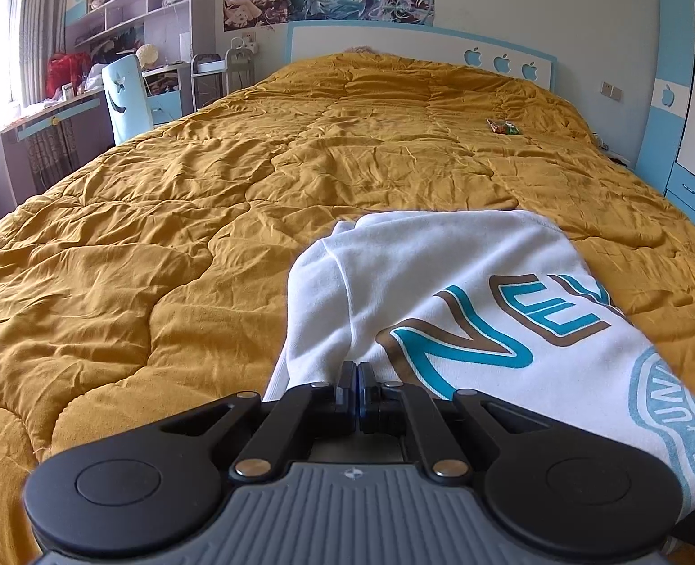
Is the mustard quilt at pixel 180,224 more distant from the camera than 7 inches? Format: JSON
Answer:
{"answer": true}
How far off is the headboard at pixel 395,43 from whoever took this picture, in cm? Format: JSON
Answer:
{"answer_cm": 146}
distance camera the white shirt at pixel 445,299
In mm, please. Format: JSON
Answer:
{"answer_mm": 204}
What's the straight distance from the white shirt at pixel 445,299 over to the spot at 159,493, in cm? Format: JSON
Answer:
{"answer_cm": 19}
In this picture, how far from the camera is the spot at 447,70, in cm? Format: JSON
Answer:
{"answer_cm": 127}
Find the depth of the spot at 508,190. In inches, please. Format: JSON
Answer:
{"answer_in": 18}
